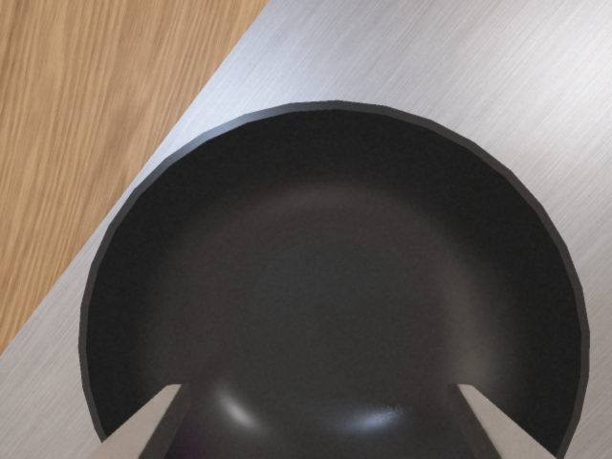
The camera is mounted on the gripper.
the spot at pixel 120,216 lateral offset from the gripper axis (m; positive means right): -0.071
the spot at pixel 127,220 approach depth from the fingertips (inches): 2.8
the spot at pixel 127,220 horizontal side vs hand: left
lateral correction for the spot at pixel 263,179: left
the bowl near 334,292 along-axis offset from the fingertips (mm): 116
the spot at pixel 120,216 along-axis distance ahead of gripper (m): 0.069
